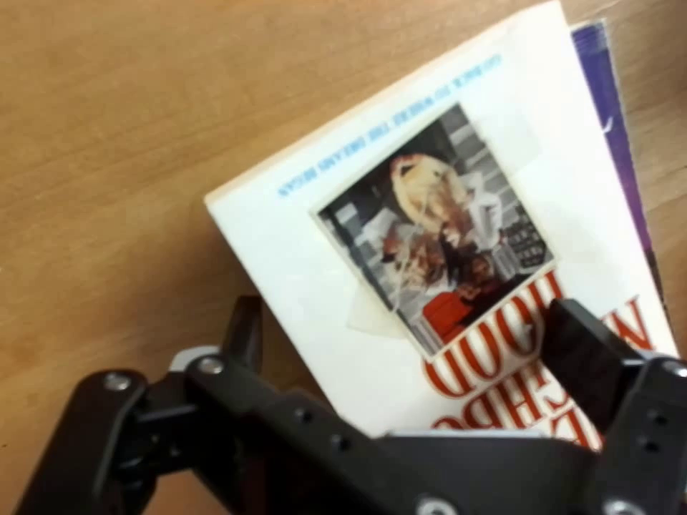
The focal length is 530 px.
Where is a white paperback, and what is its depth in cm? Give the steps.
Position in the image: (436, 217)
Edge pixels: (313, 374), (621, 190)
Size in the image = sqrt((621 - 313)^2 + (374 - 190)^2) = 359 px
True size ≈ 10.2 cm
Distance = focal length * true size / size in the image = 530 * 10.2 / 359 = 15.1 cm
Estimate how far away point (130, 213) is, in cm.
17.5
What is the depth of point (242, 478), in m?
0.10
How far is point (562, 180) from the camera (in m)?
0.15
